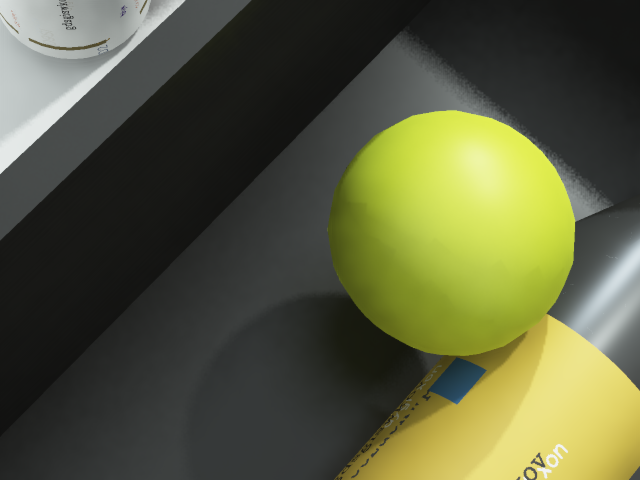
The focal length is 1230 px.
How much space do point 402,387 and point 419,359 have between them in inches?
0.51

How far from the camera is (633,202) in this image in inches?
17.42

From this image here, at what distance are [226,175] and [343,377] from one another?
9.1cm

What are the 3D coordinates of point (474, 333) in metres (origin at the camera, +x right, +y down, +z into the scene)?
(0.047, 0.029, 0.377)

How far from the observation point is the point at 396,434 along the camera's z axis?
0.41 m

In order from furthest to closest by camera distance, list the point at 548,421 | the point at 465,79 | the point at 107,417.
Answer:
the point at 465,79 → the point at 107,417 → the point at 548,421

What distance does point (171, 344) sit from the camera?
1.533 ft

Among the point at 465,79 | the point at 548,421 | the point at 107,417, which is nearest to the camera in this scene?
the point at 548,421

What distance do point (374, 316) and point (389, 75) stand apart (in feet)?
0.48

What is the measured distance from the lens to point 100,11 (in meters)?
0.46

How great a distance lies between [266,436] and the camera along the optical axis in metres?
0.46

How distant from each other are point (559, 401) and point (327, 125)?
0.16 meters

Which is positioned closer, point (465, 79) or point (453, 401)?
point (453, 401)

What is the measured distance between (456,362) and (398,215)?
0.244 ft

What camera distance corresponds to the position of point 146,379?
46.3 centimetres

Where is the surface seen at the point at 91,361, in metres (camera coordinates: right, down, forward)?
(-0.086, 0.046, 0.463)

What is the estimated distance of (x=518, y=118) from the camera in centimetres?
50.5

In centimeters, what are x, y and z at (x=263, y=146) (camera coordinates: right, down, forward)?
(-2.1, -3.5, 46.0)

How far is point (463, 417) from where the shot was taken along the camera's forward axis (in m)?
0.40

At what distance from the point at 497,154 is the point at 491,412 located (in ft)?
0.28

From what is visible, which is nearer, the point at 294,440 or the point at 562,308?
the point at 562,308

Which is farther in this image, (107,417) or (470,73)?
(470,73)

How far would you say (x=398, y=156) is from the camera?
1.229ft
